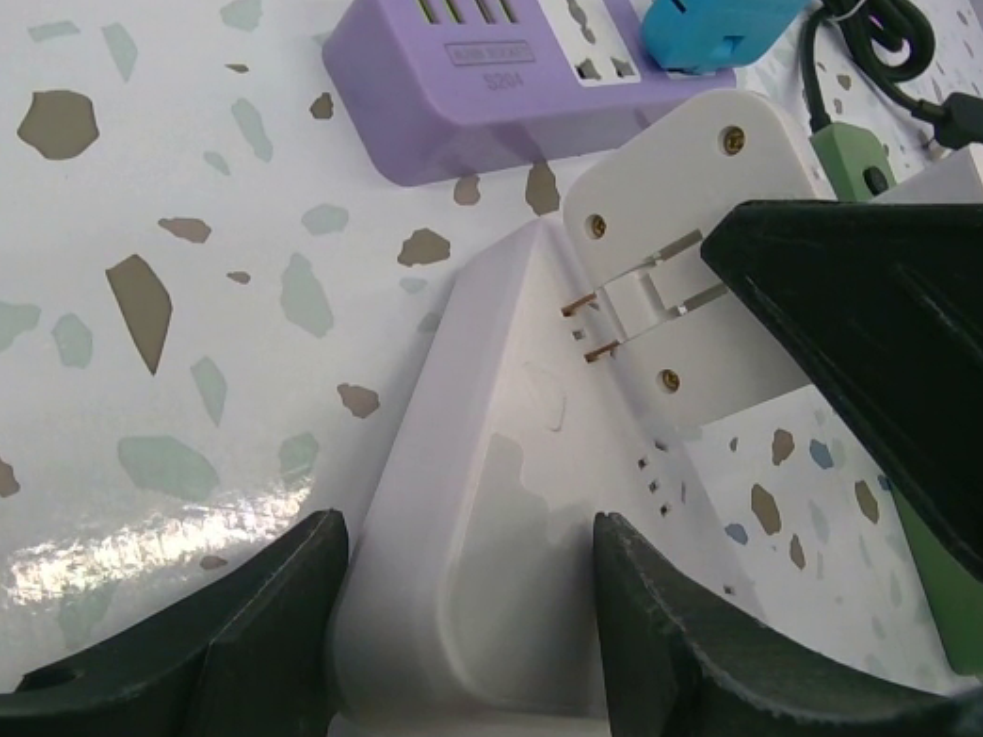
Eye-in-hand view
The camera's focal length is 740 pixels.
<question>Ignoring left-right and up-down, how far ahead of the fingers along the tool axis is the purple power strip?</question>
<answer>11.3 cm</answer>
<question>Quick one: lateral offset from the jaws to the purple power strip?</question>
<answer>left 0.5 cm</answer>
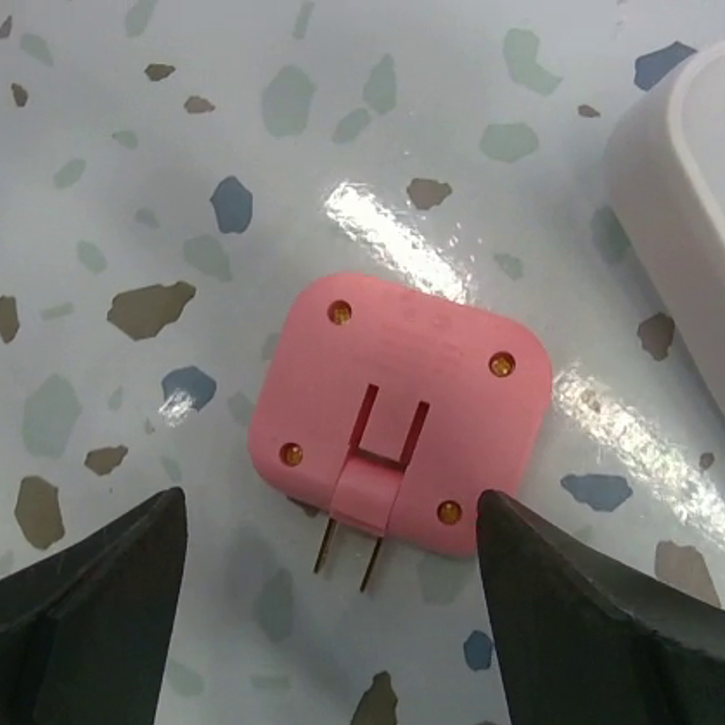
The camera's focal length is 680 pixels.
<question>Ignoring left-right and up-down, how far ahead of the fingers along the tool axis is the pink square adapter?</question>
<answer>2.3 cm</answer>
<question>Quick one: lateral offset from the jaws to the pink square adapter?</question>
<answer>right 1.7 cm</answer>
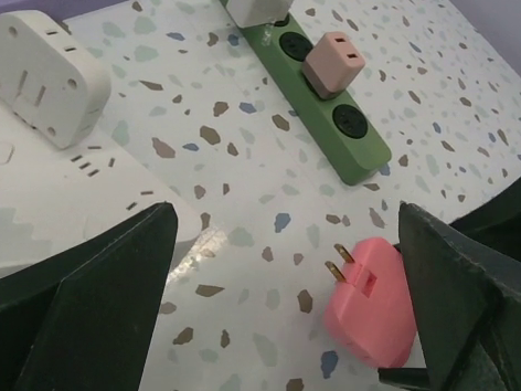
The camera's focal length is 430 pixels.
<question>Ignoring left-right and up-down, how far ahead of the fingers along the tool axis is the green power strip?</question>
<answer>18.4 cm</answer>
<question>Quick one: lateral offset from the jaws to the green power strip?</question>
<answer>right 3.3 cm</answer>
